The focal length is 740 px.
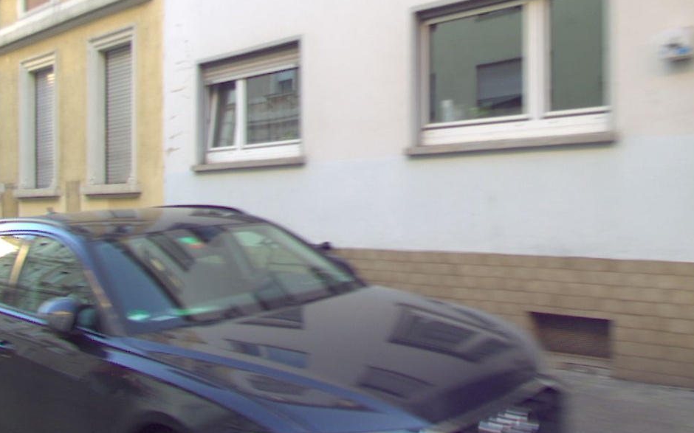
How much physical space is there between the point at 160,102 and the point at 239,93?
1.07 meters

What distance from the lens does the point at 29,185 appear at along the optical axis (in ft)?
43.1

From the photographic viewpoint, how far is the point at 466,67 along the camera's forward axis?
30.8ft

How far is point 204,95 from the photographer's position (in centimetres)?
949

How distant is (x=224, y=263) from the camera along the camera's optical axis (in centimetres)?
497

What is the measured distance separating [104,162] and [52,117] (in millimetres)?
2105

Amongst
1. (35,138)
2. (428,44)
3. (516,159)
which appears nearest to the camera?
(516,159)

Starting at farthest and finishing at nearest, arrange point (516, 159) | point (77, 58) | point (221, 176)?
point (77, 58)
point (221, 176)
point (516, 159)

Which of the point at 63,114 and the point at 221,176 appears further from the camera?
the point at 63,114

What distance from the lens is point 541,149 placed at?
6.02 m

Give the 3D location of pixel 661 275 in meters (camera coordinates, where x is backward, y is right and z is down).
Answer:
(-5.32, 2.33, 0.42)

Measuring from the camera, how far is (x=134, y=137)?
10.9m

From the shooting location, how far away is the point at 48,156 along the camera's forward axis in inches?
508

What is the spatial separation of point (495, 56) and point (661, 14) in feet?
15.5

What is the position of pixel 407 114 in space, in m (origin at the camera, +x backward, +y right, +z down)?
(-7.03, 0.60, -0.95)

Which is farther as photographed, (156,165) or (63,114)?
(63,114)

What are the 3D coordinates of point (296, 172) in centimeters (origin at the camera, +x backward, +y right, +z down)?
(-817, -55, -48)

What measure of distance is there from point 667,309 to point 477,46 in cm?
528

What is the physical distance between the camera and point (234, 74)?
912 centimetres

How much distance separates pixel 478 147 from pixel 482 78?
3665mm

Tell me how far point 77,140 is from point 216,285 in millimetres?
7846

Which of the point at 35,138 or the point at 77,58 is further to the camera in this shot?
the point at 35,138

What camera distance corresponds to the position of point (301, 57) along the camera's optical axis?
820 centimetres
